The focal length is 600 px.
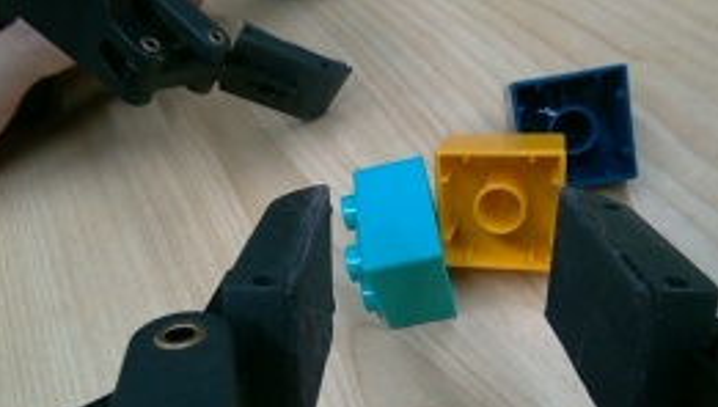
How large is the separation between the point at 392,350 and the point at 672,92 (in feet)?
0.402

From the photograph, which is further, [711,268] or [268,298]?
[711,268]

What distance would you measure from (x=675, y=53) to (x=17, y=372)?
234mm

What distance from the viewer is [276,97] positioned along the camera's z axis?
202 mm

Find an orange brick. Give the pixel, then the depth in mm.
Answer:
[499, 202], 152 mm

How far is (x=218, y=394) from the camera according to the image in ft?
0.203

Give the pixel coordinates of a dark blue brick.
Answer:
[573, 125]

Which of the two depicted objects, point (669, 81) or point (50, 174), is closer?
point (669, 81)

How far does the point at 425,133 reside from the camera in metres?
0.203

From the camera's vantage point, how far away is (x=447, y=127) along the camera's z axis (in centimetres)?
20.2

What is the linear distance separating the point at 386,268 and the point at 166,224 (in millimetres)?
99

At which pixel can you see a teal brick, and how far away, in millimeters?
(400, 240), 141 millimeters

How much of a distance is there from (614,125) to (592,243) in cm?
8.9

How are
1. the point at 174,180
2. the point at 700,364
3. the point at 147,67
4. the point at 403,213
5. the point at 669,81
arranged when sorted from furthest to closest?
the point at 174,180, the point at 669,81, the point at 147,67, the point at 403,213, the point at 700,364

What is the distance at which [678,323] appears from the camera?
2.82 inches

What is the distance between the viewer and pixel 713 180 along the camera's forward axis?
164 mm

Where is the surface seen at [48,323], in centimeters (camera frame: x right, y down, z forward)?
(-9.8, 3.8, 19.2)

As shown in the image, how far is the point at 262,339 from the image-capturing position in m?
0.077

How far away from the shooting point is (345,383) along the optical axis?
15.5 centimetres

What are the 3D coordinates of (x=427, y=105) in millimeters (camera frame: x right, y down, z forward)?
(25, -34, 211)
